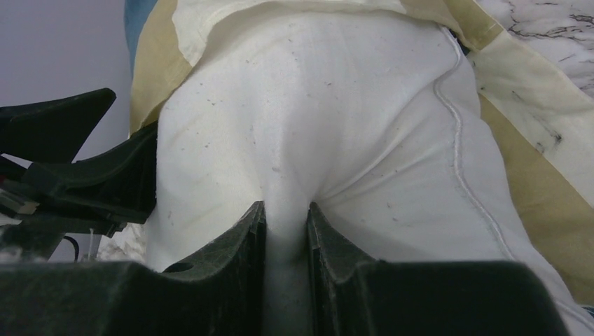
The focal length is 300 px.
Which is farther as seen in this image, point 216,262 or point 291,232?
point 291,232

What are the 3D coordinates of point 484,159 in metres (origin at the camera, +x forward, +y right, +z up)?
(0.148, 0.091, 0.005)

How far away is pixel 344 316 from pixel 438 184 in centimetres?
10.7

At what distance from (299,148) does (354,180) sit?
0.030 metres

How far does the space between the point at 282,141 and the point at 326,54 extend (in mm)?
53

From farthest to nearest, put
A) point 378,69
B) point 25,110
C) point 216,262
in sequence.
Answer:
1. point 25,110
2. point 378,69
3. point 216,262

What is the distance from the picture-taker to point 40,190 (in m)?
0.150

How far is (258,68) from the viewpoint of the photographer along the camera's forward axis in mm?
151

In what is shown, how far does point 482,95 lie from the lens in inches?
9.44

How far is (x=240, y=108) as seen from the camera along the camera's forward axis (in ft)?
0.496

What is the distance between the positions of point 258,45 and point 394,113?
76 mm

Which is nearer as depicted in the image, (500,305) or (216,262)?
(500,305)

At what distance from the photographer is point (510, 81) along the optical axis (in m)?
0.224

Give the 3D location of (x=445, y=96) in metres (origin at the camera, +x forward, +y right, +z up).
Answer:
(0.157, 0.076, 0.038)

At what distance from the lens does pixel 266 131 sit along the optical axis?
0.134 m

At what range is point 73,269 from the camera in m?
0.034

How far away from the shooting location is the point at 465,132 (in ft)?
0.491

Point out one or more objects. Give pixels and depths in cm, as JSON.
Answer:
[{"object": "pillow", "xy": [308, 126], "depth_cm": 13.2}]
